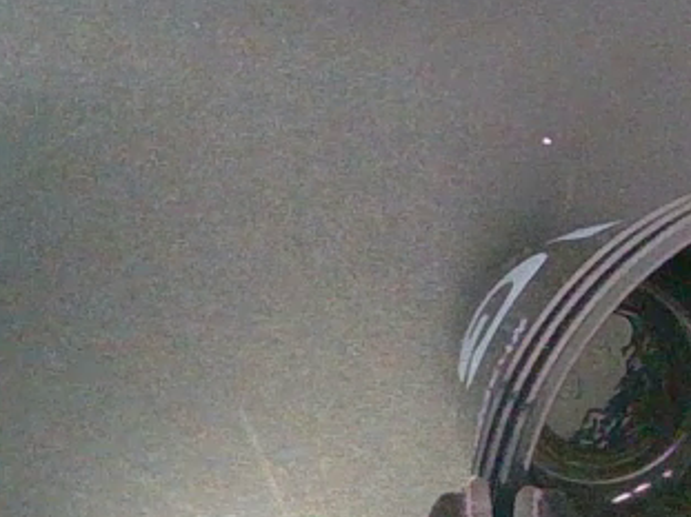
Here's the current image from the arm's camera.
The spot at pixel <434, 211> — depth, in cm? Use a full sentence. The spot at pixel <434, 211> has a depth from the camera of 19.6cm.
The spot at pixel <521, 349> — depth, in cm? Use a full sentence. The spot at pixel <521, 349> has a depth from the camera of 10.2cm.
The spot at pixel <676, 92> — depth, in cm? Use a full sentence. The spot at pixel <676, 92> has a depth from the camera of 19.6cm.
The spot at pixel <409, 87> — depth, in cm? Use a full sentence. The spot at pixel <409, 87> has a depth from the camera of 19.3cm.
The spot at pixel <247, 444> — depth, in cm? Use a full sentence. The spot at pixel <247, 444> has a depth from the camera of 19.8cm.
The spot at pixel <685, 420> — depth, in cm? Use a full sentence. The spot at pixel <685, 420> has a depth from the camera of 16.5cm.
